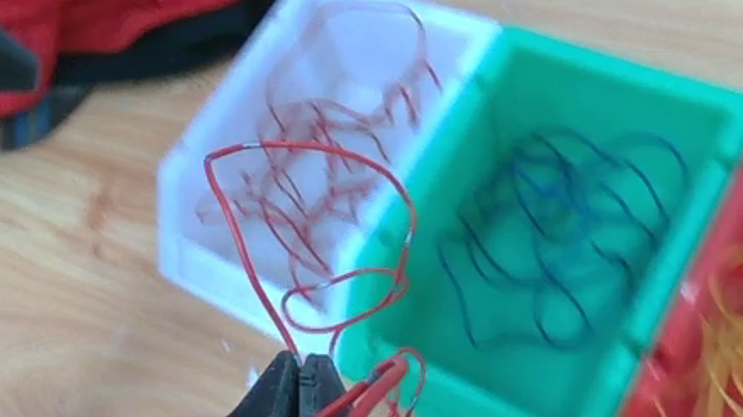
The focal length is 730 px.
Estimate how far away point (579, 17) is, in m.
0.436
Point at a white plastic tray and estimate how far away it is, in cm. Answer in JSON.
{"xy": [328, 53], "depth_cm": 42.9}
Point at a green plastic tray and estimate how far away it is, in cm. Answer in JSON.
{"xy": [572, 82], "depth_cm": 34.3}
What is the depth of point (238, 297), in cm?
37.5
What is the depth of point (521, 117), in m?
0.386
